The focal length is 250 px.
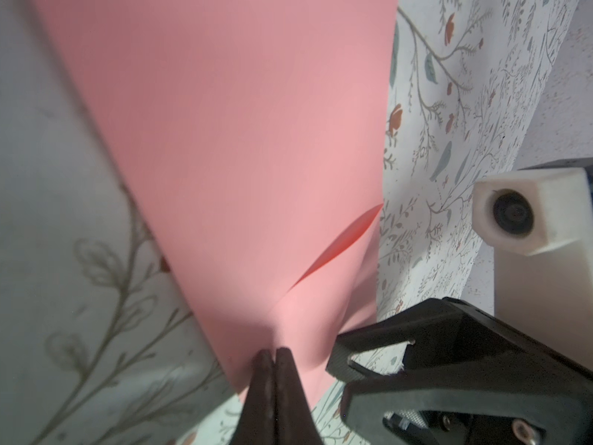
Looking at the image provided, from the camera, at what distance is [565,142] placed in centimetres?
49.9

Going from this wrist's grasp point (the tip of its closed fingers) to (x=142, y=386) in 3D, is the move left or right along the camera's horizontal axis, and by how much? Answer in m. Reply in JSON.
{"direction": "left", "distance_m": 0.031}

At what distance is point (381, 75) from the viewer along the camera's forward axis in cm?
9.4

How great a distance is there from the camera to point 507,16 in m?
0.184

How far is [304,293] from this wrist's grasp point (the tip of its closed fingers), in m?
0.027

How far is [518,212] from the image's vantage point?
11.9 cm

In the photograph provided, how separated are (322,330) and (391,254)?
7.1cm

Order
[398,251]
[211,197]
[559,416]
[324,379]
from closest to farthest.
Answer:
[211,197] < [559,416] < [324,379] < [398,251]

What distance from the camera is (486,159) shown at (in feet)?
0.958

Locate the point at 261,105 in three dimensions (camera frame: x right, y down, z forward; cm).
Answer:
(-0.9, -2.7, 6.1)

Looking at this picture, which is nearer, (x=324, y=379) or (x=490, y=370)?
(x=490, y=370)

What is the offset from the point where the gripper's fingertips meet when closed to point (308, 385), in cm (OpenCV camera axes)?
(1.4, 2.7, 3.3)

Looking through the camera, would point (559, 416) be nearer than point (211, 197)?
No

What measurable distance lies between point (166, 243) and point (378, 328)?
11.8 centimetres

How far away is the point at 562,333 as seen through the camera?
0.402 feet

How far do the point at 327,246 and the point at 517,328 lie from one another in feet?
0.398

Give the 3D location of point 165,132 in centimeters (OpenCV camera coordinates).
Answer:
(-2.6, -1.7, 4.7)

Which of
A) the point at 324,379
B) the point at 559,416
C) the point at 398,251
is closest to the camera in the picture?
the point at 559,416

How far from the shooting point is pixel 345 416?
3.98 inches

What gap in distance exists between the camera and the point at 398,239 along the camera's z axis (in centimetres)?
16.4

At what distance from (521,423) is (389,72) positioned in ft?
0.429

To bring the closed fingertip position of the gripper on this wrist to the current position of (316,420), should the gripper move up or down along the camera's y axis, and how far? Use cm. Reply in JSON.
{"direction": "down", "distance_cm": 6.8}

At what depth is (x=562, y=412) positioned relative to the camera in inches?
3.61

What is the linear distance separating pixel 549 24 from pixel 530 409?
39.8 centimetres

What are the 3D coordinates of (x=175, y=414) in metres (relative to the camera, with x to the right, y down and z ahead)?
(-0.036, 0.054, 0.072)

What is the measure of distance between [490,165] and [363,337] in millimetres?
304

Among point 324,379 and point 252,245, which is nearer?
point 252,245
